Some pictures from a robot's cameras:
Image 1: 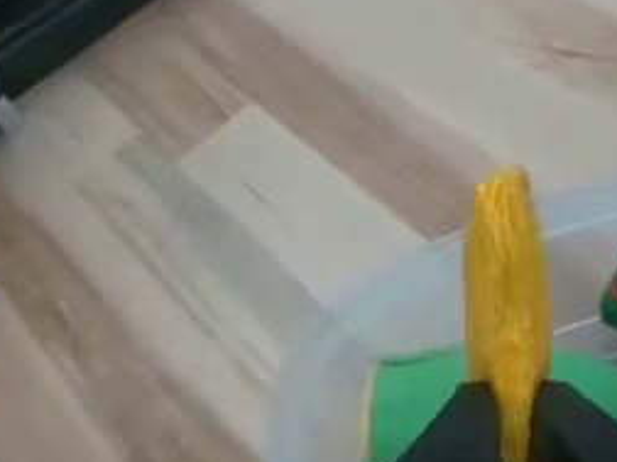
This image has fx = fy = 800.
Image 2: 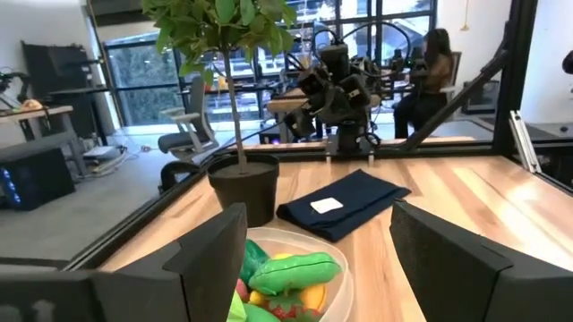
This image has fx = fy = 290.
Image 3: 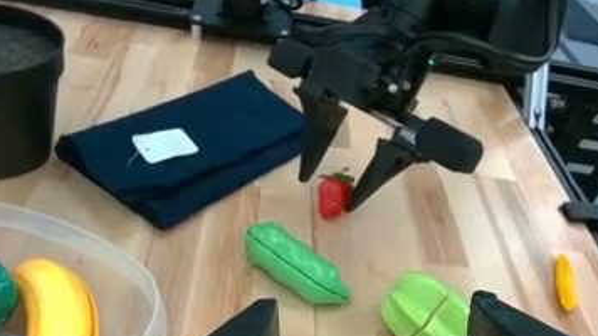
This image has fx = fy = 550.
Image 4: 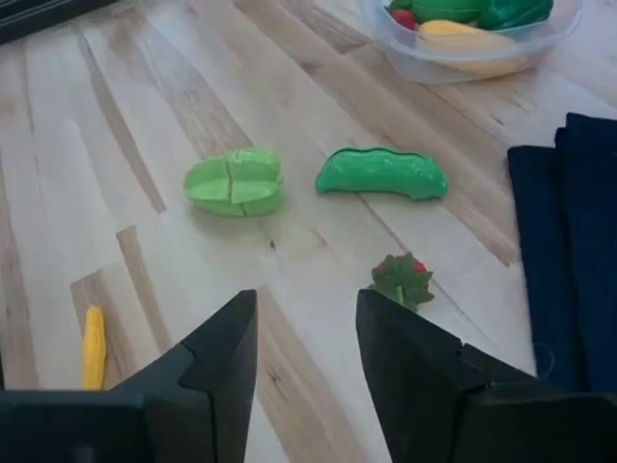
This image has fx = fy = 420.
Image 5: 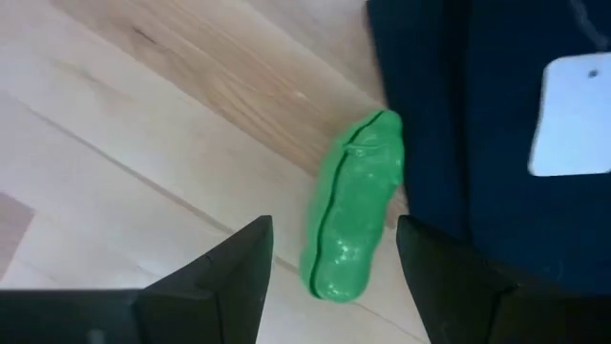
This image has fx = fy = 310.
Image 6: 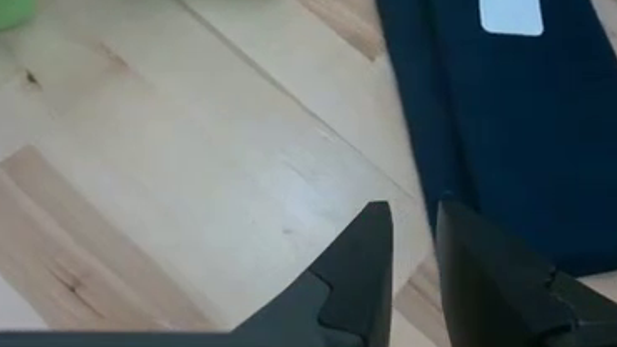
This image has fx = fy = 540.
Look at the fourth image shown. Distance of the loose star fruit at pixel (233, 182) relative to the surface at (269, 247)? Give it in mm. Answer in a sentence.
The direct distance between the surface at (269, 247) and the loose star fruit at pixel (233, 182) works out to 53 mm.
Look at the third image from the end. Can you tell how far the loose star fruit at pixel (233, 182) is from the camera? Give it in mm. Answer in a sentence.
From where the picture was taken, the loose star fruit at pixel (233, 182) is about 290 mm away.
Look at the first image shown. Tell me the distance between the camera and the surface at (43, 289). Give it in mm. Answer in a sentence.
In camera coordinates, the surface at (43, 289) has a depth of 342 mm.
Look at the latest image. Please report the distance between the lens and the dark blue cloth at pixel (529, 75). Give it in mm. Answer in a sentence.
From the lens, the dark blue cloth at pixel (529, 75) is about 271 mm away.
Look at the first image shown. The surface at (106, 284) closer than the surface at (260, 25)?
Yes
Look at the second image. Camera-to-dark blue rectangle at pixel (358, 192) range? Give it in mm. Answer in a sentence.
Looking through the camera, the dark blue rectangle at pixel (358, 192) is about 549 mm away.
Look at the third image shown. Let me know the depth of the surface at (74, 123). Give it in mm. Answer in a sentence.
The surface at (74, 123) appears at a camera distance of 510 mm.
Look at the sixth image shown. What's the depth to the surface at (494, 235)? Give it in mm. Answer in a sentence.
From where the picture was taken, the surface at (494, 235) is about 86 mm away.
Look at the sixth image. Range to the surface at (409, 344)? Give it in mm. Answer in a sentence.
The distance between the lens and the surface at (409, 344) is 220 mm.
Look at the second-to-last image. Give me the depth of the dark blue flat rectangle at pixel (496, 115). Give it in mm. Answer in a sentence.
The distance between the lens and the dark blue flat rectangle at pixel (496, 115) is 129 mm.
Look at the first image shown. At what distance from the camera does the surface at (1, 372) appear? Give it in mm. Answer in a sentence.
In camera coordinates, the surface at (1, 372) has a depth of 324 mm.
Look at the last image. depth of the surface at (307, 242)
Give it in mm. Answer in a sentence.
The surface at (307, 242) lies at roughly 231 mm from the camera.
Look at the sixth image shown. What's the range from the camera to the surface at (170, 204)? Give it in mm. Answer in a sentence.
The surface at (170, 204) appears at a camera distance of 231 mm.
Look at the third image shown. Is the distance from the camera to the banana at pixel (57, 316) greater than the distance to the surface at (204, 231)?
No
